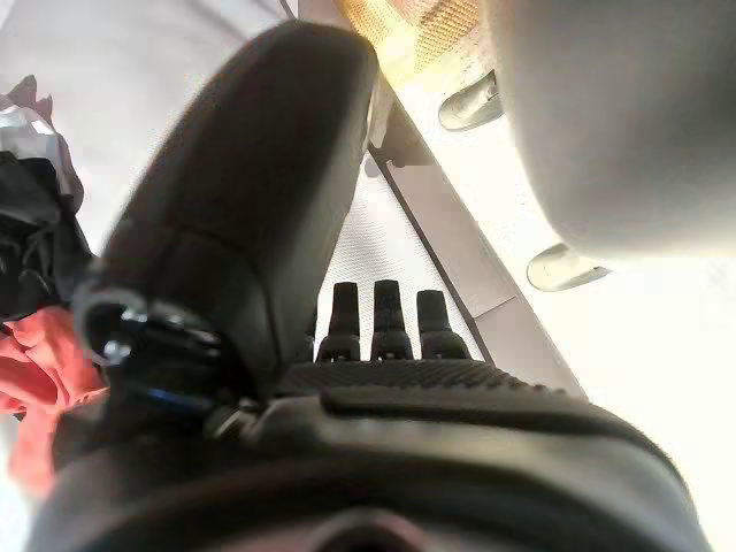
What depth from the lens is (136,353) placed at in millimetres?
52

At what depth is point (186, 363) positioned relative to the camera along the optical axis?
52 mm

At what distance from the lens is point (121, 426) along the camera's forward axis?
51 millimetres

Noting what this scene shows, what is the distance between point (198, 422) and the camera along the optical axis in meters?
0.05

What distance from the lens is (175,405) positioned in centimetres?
5.1
